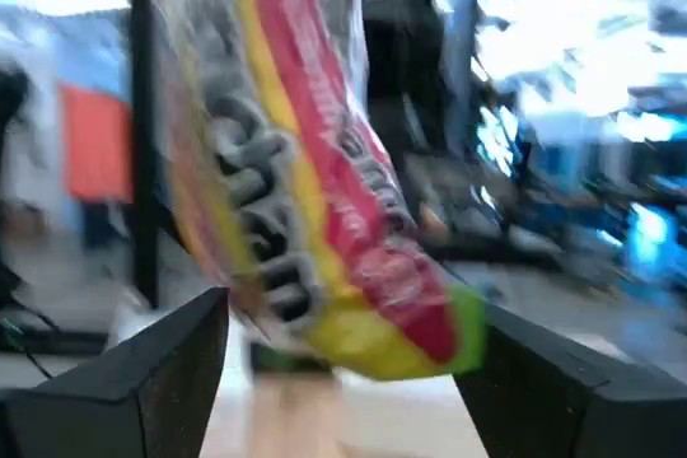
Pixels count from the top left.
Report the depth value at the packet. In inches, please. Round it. approx. 3 inches
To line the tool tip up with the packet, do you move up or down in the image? up
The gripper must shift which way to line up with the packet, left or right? left
